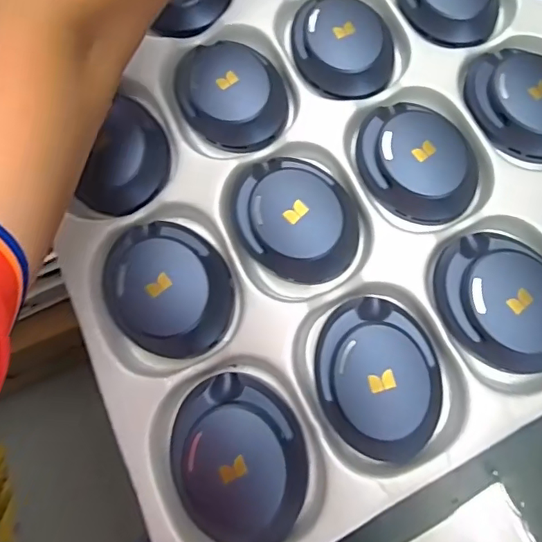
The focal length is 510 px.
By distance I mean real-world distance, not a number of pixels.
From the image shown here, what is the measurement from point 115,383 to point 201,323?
60 mm

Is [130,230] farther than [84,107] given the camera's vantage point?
Yes

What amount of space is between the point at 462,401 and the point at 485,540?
0.079 metres

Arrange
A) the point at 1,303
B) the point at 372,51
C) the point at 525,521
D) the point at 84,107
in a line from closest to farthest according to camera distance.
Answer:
the point at 1,303 < the point at 84,107 < the point at 525,521 < the point at 372,51

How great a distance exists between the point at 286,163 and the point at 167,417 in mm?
177

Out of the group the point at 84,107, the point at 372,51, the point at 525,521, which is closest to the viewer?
the point at 84,107

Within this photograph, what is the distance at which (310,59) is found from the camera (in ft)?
1.199

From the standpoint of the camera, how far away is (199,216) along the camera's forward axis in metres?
0.360

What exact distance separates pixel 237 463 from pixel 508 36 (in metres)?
0.346

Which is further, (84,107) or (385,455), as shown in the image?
(385,455)

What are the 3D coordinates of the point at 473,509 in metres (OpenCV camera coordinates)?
(0.122, 0.139, 0.317)

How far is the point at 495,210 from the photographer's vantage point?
0.328 meters

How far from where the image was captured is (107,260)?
35.9cm

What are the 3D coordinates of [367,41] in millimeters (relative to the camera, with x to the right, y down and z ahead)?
(71, -170, 349)

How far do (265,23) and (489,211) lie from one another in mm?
221

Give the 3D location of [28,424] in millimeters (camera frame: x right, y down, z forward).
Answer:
(-466, 286, 1128)

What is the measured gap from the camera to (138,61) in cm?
37.9

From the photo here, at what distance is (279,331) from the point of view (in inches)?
13.16

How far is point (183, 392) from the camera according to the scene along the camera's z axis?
1.116ft

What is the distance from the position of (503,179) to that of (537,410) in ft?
0.482

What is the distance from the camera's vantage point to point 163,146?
0.371 meters

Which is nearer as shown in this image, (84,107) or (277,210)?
(84,107)

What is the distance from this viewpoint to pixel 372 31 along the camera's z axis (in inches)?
13.71
